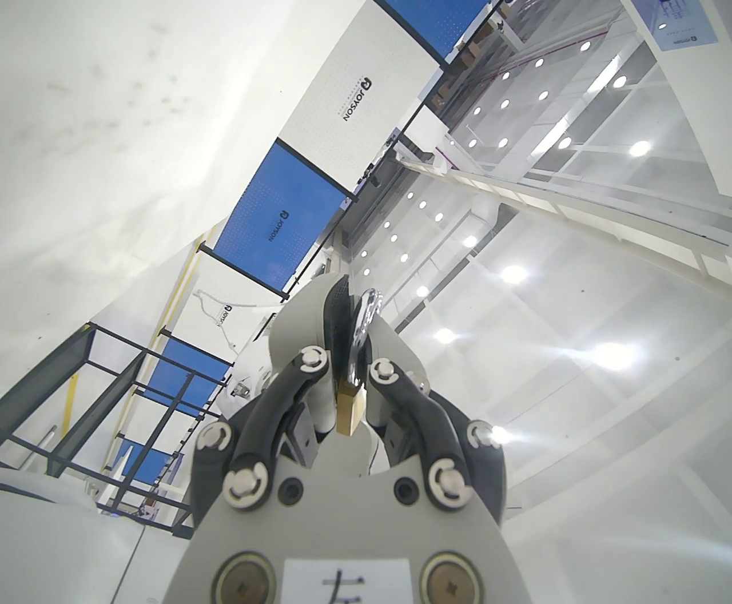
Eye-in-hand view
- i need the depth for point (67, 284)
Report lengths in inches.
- 7.7 inches, roughly.
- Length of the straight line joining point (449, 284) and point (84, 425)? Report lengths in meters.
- That's roughly 8.525 meters.
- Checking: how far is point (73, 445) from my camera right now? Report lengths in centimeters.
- 130.8 centimeters from the camera.
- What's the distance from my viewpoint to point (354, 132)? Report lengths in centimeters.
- Looks like 273.5 centimeters.
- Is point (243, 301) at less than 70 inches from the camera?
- No
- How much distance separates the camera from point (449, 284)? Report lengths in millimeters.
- About 8556 millimeters from the camera.
